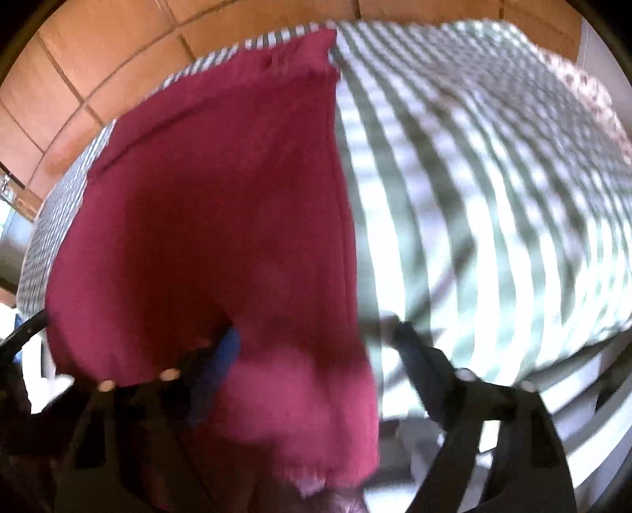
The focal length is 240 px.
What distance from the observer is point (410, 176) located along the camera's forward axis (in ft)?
0.424

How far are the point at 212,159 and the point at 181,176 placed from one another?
0.090ft

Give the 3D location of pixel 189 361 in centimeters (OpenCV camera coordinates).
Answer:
(-4.6, 3.5, 7.7)

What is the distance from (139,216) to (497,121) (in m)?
0.315

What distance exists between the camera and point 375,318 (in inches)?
4.57

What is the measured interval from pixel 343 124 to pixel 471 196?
0.342 feet

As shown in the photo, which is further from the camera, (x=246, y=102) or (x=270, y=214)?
(x=246, y=102)

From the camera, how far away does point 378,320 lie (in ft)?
0.380

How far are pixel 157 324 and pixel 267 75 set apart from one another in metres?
0.244

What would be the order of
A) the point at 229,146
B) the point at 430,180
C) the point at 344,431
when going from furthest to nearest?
the point at 229,146, the point at 430,180, the point at 344,431

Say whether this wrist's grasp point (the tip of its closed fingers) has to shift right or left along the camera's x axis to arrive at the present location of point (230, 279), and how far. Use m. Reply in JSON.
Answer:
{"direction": "left", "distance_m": 0.045}

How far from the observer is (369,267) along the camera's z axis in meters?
0.121

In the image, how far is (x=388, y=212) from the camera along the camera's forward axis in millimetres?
127

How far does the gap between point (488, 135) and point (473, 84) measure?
0.384 ft

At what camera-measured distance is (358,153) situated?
14.5 centimetres

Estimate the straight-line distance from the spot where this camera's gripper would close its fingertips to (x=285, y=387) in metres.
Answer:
0.035

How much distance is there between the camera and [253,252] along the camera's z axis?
0.409ft

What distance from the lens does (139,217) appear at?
0.145 meters

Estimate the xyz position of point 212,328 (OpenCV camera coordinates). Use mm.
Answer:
(-52, 32, 114)

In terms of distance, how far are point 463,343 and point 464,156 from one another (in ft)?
0.376

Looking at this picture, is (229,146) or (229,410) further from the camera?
(229,146)

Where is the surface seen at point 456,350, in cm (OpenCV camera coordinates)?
(7.2, 4.3, 10.6)

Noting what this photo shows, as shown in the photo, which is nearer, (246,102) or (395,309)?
(395,309)

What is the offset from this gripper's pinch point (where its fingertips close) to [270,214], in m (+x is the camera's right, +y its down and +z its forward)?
(-0.026, -0.065, 0.003)

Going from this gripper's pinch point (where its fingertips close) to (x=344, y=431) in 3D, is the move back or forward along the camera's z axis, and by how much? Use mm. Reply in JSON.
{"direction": "back", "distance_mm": 31}

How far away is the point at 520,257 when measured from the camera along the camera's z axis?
0.355ft

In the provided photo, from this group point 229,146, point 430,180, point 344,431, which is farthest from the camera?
point 229,146
